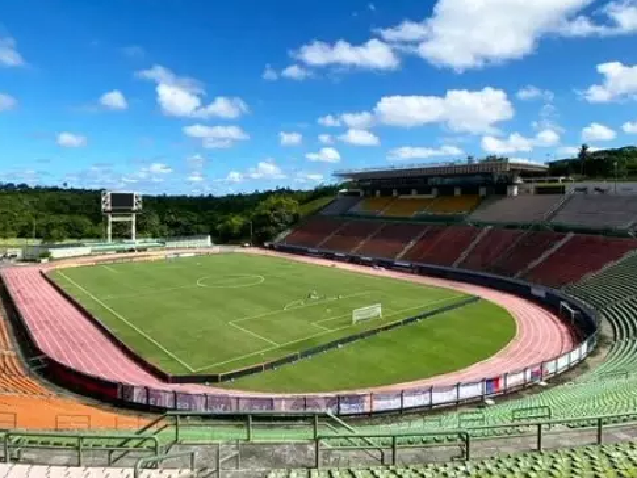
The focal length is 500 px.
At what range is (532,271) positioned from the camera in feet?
149

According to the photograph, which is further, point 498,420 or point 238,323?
point 238,323

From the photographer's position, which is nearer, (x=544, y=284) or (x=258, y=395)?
(x=258, y=395)

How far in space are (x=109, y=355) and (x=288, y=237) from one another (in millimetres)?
50995

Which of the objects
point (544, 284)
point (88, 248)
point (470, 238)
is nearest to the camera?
point (544, 284)

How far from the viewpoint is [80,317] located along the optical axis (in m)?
36.8

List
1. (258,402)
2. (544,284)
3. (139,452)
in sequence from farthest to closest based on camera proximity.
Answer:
(544,284)
(258,402)
(139,452)

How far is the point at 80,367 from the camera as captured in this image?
2720cm

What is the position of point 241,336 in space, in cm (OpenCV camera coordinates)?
(-488, 613, 3204)

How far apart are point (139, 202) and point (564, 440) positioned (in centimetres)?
7022

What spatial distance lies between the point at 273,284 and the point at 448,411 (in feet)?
96.2

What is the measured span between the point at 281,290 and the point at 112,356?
18.8 metres

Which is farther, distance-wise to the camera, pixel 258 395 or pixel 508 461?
pixel 258 395

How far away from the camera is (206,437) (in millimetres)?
13477

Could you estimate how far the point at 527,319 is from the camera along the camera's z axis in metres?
35.7

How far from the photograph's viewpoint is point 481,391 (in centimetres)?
2222

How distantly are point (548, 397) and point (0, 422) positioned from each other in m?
19.6

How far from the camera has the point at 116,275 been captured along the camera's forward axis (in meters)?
53.3

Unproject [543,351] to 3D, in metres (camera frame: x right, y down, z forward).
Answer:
(13.13, 6.51, 29.51)

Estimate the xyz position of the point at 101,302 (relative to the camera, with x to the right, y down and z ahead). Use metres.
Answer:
(-17.48, 5.08, 40.80)

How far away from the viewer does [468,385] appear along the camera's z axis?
21.8 m

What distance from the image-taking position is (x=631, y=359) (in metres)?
24.1

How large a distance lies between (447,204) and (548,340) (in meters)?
38.1
